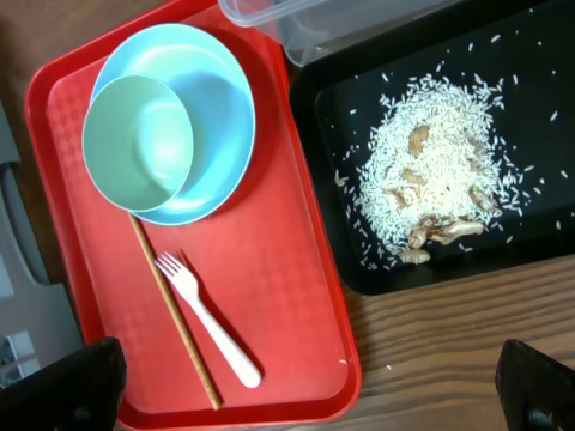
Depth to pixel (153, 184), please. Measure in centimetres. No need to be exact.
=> 40 centimetres
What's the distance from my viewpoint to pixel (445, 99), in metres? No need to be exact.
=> 0.30 metres
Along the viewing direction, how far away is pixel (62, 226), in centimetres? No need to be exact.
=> 44 centimetres
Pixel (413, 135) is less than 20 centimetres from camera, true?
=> no
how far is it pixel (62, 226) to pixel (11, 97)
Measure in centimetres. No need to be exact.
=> 17 centimetres
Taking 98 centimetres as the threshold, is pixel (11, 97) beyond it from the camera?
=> no
